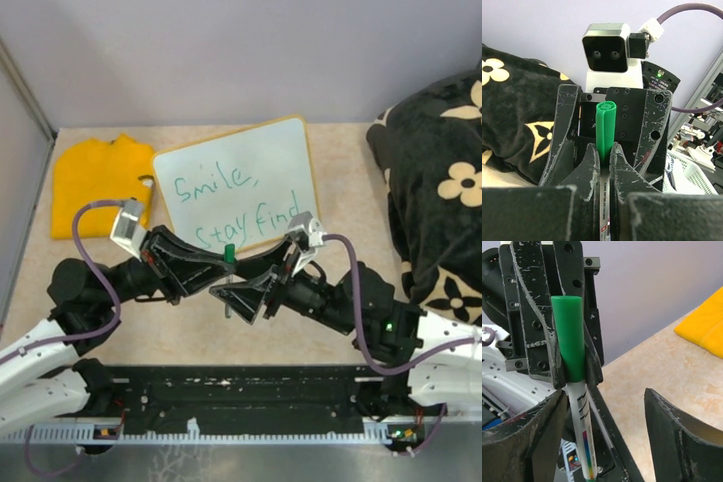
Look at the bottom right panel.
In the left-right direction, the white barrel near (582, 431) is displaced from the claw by 0.5 in to the left.
